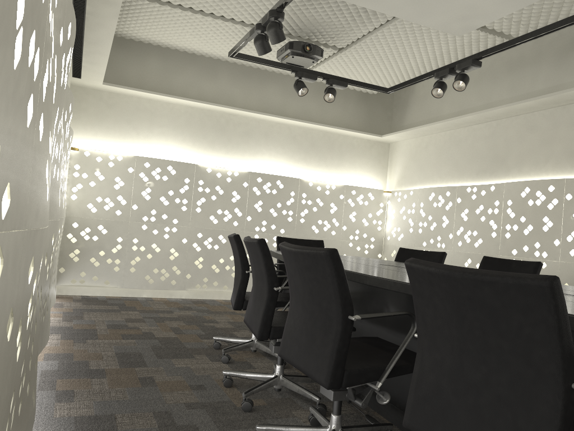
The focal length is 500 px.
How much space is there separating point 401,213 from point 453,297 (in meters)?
4.73

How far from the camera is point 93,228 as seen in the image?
4.73m

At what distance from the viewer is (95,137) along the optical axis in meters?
4.88

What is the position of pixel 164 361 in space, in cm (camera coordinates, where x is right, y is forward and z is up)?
(-70, 283, -83)

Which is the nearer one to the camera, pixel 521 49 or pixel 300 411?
pixel 300 411

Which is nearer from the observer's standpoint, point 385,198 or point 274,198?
point 274,198

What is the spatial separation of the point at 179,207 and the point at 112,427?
11.0 ft

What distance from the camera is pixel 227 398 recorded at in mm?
2314

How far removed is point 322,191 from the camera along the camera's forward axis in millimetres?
5733

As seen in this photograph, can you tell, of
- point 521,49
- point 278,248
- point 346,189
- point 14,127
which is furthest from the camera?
point 346,189

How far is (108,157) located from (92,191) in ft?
1.20

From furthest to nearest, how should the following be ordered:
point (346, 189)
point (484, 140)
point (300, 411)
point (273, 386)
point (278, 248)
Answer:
point (346, 189) > point (484, 140) > point (278, 248) > point (273, 386) > point (300, 411)

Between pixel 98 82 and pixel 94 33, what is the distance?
51.8 inches

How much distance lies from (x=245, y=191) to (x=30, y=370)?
13.1 feet

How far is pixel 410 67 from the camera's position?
4.84 metres

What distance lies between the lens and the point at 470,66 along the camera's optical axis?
3.36 metres

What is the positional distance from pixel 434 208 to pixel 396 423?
3432 millimetres

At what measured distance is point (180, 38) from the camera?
4625mm

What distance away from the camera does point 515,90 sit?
451 cm

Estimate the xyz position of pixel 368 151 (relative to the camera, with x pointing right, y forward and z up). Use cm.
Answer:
(101, 613, 78)

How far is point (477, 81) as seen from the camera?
4961mm

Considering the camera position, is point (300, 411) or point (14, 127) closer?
point (14, 127)

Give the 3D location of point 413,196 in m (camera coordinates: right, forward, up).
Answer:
(1.43, 5.63, 0.21)
